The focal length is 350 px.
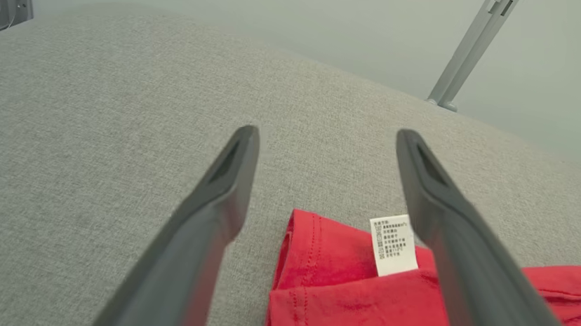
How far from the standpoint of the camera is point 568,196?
1.160ft

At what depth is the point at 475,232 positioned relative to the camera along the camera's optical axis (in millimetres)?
70

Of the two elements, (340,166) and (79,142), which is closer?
(79,142)

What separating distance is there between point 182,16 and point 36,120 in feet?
0.85

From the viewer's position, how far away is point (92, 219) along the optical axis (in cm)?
20.4

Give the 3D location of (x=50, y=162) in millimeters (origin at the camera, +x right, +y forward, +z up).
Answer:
(-149, 223, 1)

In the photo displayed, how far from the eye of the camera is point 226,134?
27.9 centimetres

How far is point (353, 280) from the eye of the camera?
0.20 metres

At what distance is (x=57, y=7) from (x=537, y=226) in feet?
3.07

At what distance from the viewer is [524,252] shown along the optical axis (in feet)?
0.89

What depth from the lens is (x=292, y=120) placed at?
31.4 cm

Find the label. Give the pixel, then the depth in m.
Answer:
(392,245), 0.198 m

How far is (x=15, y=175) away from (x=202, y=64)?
0.620ft

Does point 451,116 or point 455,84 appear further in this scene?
point 455,84

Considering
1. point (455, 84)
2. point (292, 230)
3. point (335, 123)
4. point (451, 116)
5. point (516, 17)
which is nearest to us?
point (292, 230)

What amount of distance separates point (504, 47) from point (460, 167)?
503mm

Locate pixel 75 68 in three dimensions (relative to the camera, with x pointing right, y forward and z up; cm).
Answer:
(-18.3, 29.5, 8.1)

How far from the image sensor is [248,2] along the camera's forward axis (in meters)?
0.67
